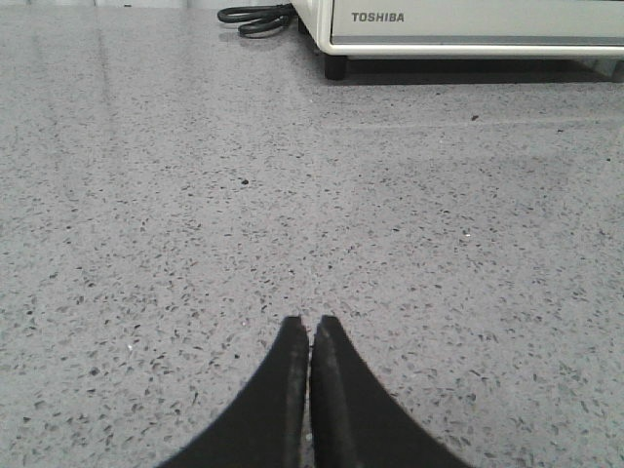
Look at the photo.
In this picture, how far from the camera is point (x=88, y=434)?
14.1 cm.

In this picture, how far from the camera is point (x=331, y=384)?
8.2 cm.

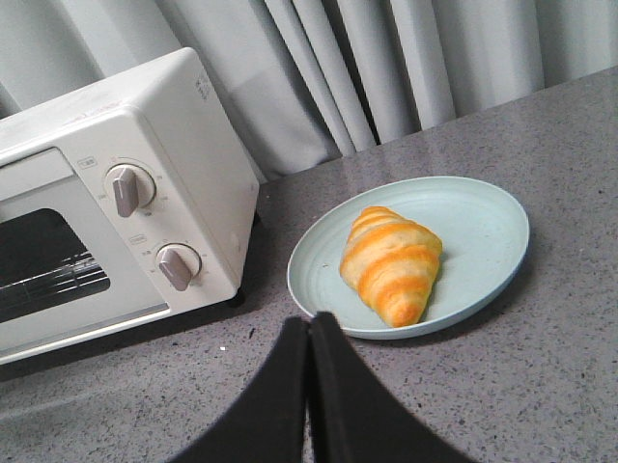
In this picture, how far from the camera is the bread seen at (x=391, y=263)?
35.5 cm.

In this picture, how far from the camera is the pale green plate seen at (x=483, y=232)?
40.2 cm.

